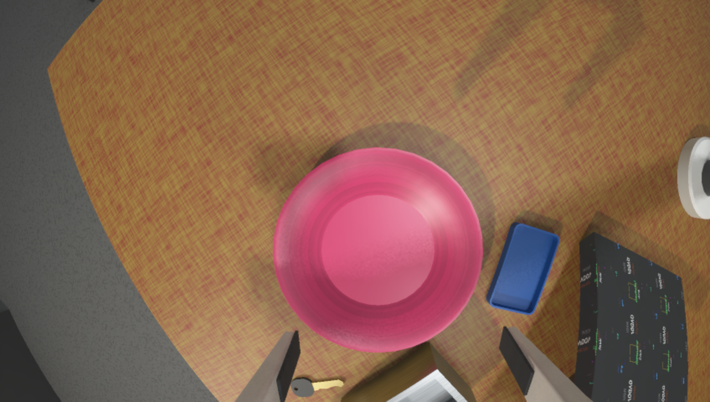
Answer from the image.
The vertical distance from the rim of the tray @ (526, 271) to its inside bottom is 0.009 metres.
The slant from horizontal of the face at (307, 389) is 0°.
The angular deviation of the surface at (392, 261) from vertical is 90°.
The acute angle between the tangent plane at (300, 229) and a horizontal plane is 30°.
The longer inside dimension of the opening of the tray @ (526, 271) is 0.069 metres.
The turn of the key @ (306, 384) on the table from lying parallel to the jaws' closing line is 13°.
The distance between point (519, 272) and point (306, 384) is 0.212 metres.
